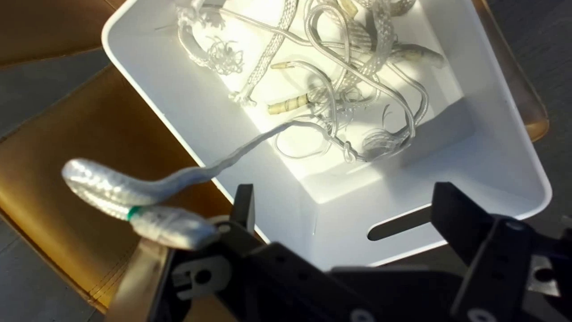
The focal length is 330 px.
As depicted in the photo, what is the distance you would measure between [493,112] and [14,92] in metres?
0.599

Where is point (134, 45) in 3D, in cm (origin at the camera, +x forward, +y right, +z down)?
(35.7, -16.4, -12.6)

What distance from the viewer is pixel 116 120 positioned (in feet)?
1.350

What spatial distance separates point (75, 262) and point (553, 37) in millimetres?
1373

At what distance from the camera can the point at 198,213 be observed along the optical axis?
47.2cm

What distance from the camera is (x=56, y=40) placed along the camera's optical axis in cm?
35.8

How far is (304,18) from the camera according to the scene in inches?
16.49

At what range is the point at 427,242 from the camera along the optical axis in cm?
36.9

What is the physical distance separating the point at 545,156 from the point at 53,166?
1521mm

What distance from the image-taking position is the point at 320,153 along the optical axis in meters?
0.507

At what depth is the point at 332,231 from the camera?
0.487 m

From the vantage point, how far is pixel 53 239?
1.087 ft

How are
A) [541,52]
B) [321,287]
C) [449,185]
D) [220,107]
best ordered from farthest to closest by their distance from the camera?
[541,52], [220,107], [449,185], [321,287]

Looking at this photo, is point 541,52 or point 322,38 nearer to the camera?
point 322,38

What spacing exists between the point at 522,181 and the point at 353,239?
20.5 cm

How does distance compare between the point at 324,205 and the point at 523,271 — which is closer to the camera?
the point at 523,271

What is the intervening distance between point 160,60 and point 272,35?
0.484ft

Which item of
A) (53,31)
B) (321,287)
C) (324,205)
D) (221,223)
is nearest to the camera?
(321,287)

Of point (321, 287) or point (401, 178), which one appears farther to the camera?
point (401, 178)

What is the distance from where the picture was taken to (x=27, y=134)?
1.077 ft

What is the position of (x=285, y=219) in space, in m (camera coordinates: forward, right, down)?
(0.474, 0.000, 0.084)

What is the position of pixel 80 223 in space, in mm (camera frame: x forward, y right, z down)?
(348, -217, 67)

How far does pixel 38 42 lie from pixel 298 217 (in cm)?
38.7
